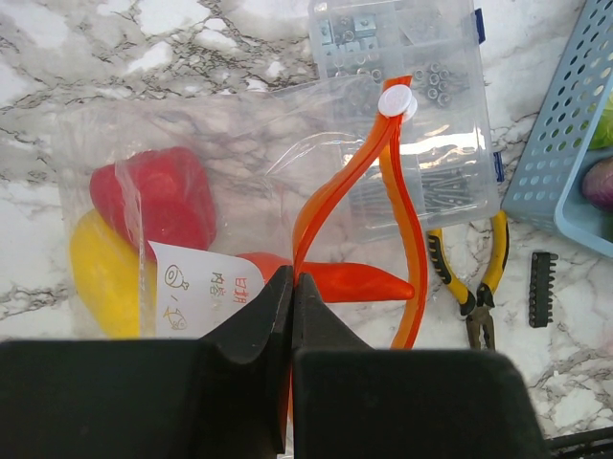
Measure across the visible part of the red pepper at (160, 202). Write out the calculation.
Physical size ≈ 7.7 cm
Edge pixels: (102, 214), (210, 193)
Size in the image = √((210 − 102)² + (214 − 193)²) = 110 px
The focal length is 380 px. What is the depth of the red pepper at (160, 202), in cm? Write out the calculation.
Depth = focal length × physical size ÷ size in the image = 380 × 7.7 ÷ 110 = 26.6 cm
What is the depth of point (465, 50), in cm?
31.2
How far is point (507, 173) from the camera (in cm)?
36.4
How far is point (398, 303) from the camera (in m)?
0.362
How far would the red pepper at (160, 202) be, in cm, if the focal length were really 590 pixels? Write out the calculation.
Depth = focal length × physical size ÷ size in the image = 590 × 7.7 ÷ 110 = 41.3 cm
